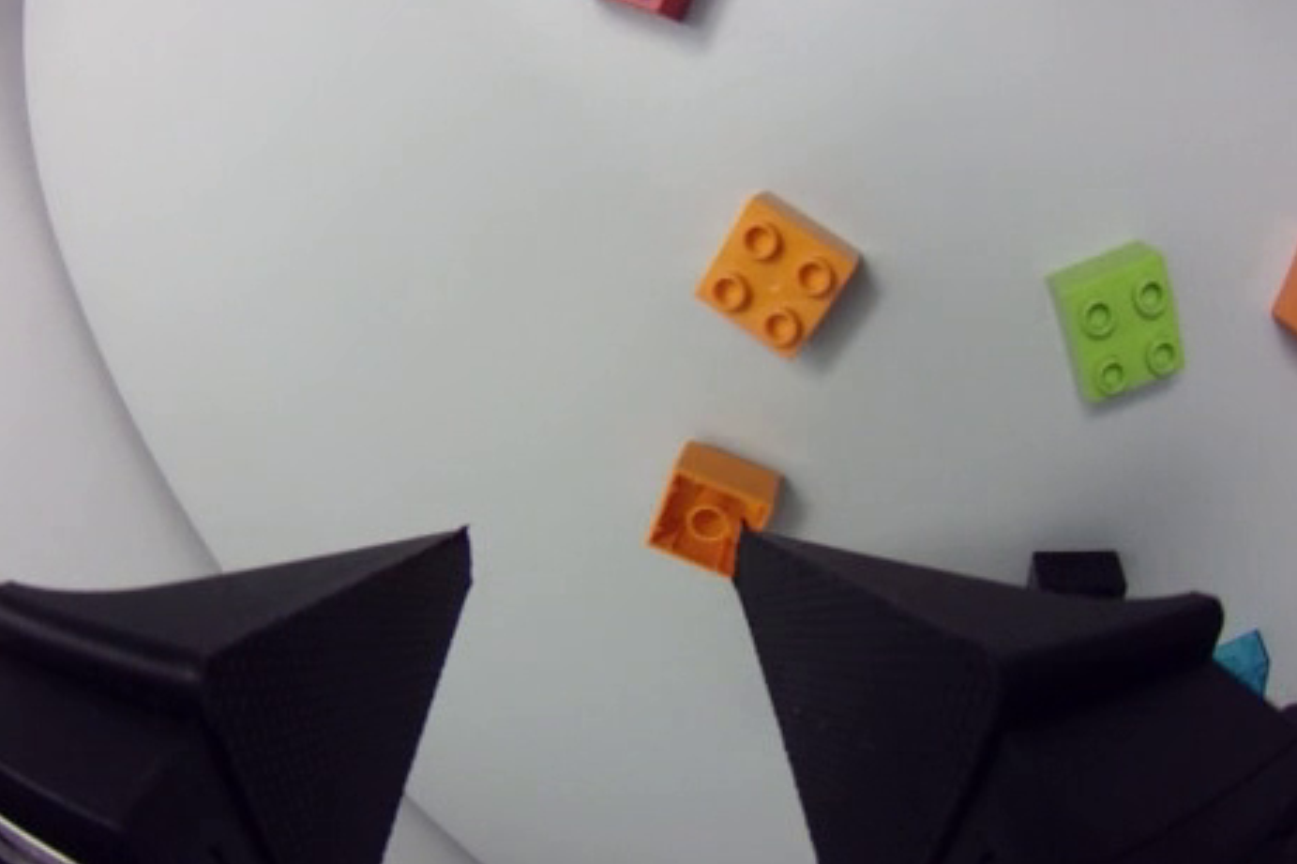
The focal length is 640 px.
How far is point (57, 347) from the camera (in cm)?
41.4
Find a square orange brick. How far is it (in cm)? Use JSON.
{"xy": [780, 271], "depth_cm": 15.4}
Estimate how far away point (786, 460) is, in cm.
19.2
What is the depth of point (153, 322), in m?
0.357
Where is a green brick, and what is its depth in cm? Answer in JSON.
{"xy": [1112, 294], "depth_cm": 11.5}
